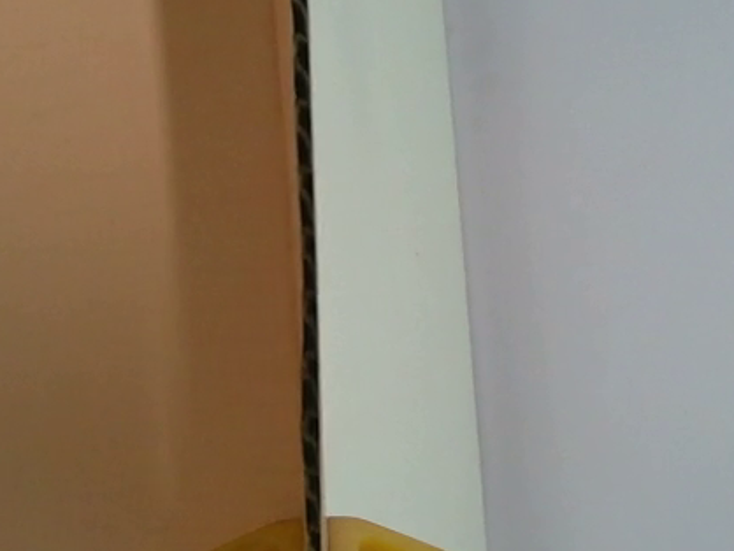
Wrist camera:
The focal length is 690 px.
Tell me the distance between the camera and the surface at (729, 7).
A: 41.1 centimetres B: 23.6 centimetres
A
64 centimetres — is the surface at (566, 48) closer than that to the camera?
A: Yes B: No
A
How much distance separates the camera from the surface at (604, 55)?
A: 94.9 centimetres B: 43.9 centimetres C: 20.3 centimetres
B
Find the distance between the surface at (506, 236) and the camera.
A: 12.2 centimetres B: 6.2 centimetres C: 24.0 centimetres D: 47.2 centimetres
D
Give me the range from the camera to the surface at (562, 462).
A: 46.5 centimetres B: 331.6 centimetres C: 172.3 centimetres D: 89.5 centimetres
A
What is the distance between the camera and the surface at (583, 374)?
A: 46.1 centimetres B: 96.7 centimetres
A
At what distance from the camera does the surface at (576, 278) appear?
A: 206.4 centimetres B: 45.8 centimetres C: 97.2 centimetres D: 21.6 centimetres
B
